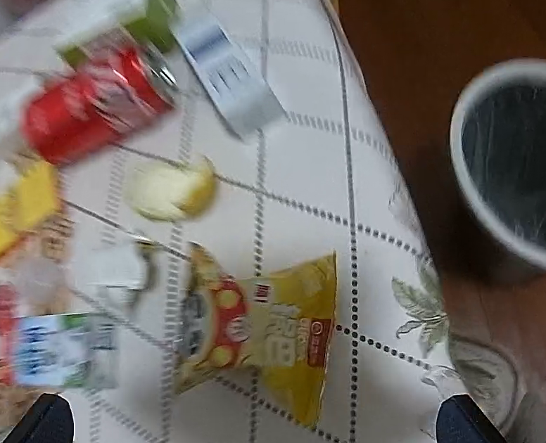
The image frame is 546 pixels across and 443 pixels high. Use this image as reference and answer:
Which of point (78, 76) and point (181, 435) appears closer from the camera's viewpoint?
point (181, 435)

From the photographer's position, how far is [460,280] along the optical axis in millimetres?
620

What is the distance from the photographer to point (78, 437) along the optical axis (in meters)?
0.249

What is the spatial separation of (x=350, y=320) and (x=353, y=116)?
0.128 meters

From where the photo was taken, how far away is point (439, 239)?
25.62 inches

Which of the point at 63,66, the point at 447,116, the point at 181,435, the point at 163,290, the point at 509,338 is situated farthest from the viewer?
the point at 447,116

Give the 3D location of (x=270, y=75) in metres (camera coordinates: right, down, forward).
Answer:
(-0.001, -0.105, 0.299)

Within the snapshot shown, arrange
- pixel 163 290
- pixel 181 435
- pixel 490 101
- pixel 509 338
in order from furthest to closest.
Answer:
pixel 509 338 > pixel 490 101 > pixel 163 290 > pixel 181 435

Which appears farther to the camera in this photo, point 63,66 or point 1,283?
point 63,66

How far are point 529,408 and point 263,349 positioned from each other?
1.713ft

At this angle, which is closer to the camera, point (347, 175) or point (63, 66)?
point (347, 175)

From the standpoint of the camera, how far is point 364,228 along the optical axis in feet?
0.794

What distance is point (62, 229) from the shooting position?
309mm

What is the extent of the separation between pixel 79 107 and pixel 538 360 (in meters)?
0.661

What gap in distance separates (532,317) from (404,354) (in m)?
0.486

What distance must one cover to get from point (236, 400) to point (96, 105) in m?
0.211

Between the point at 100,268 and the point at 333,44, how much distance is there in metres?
0.221

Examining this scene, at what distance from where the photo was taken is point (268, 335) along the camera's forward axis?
19.3 centimetres

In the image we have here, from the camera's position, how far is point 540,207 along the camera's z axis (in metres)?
0.560

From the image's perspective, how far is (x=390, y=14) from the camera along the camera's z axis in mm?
826

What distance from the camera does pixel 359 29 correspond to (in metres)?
0.834

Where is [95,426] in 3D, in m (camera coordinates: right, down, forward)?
(-0.118, 0.134, 0.248)

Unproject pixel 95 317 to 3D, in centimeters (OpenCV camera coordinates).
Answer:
(-12.1, 6.4, 27.4)
